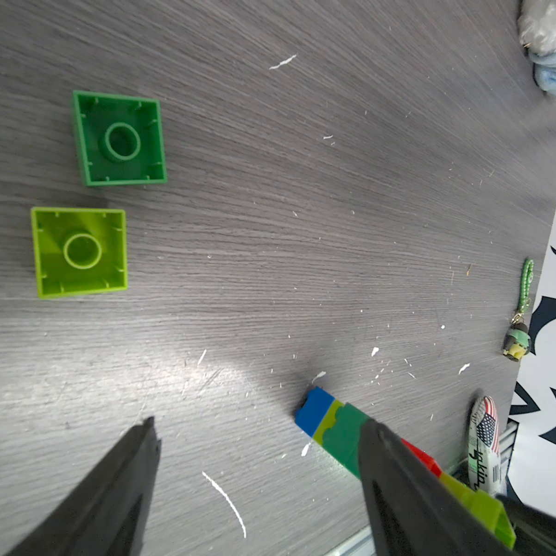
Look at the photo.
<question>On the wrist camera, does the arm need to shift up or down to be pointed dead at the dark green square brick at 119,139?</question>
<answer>Seen from the hand camera, aiming at the dark green square brick at 119,139 calls for a shift up.</answer>
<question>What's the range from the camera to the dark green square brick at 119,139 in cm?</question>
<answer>The dark green square brick at 119,139 lies at roughly 12.9 cm from the camera.</answer>
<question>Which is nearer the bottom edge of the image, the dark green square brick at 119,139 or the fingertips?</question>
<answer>The fingertips are nearer the bottom of the image than the dark green square brick at 119,139.</answer>
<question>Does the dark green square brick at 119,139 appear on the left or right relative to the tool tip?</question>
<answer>Measured against the claw, the dark green square brick at 119,139 lies left.</answer>
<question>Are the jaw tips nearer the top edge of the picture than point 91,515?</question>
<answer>Yes.</answer>
